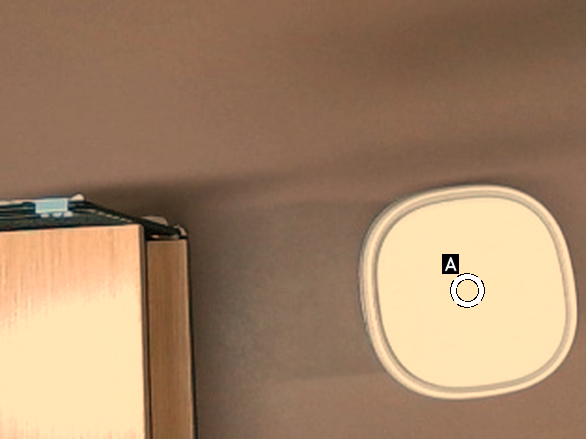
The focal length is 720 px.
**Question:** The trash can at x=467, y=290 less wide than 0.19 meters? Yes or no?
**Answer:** yes

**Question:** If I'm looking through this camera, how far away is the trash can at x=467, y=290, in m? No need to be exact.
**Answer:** 0.44 meters

